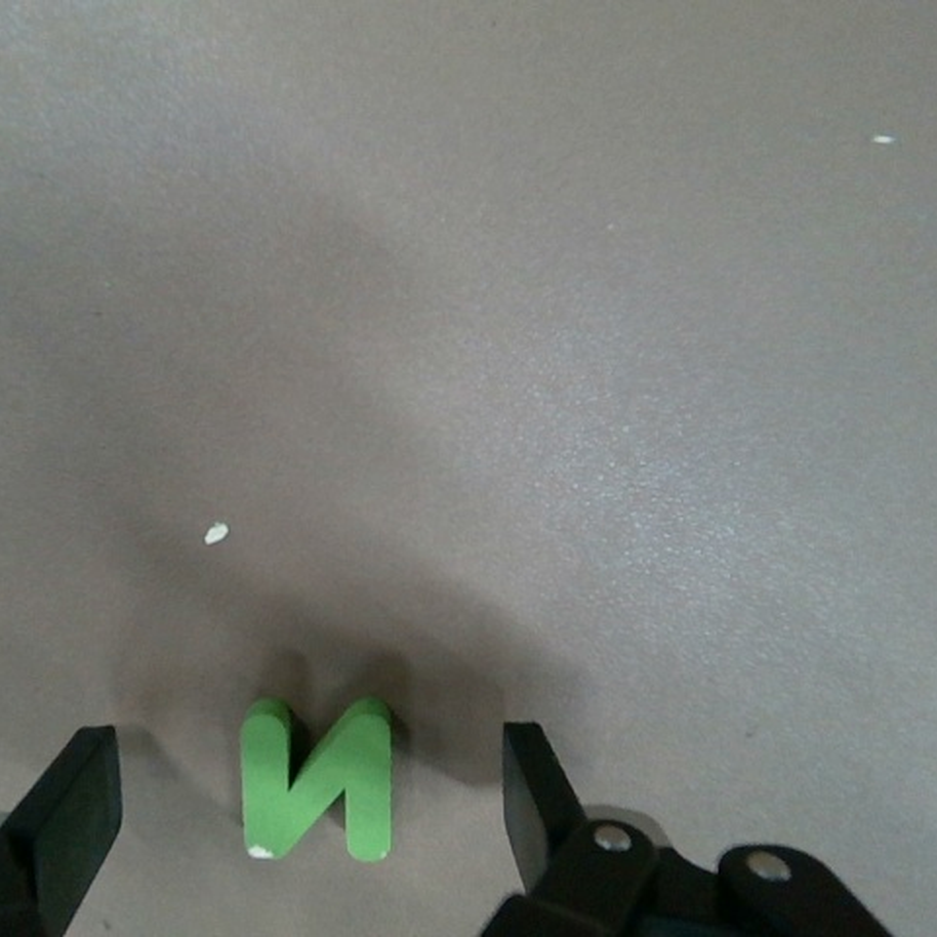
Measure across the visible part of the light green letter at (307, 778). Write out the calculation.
True size ~ 2.9 cm
Edge pixels: (243, 778), (389, 778)
Size in pixels = 389 - 243 = 146 px
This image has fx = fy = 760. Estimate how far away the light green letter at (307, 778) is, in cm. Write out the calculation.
Distance from the camera = focal length * true size / size in pixels = 760 * 2.9 / 146 = 15.1 cm
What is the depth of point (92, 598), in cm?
15.1
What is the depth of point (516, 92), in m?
0.14
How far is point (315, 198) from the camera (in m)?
0.14
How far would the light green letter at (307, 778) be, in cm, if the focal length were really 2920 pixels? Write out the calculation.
Distance from the camera = focal length * true size / size in pixels = 2920 * 2.9 / 146 = 58.0 cm
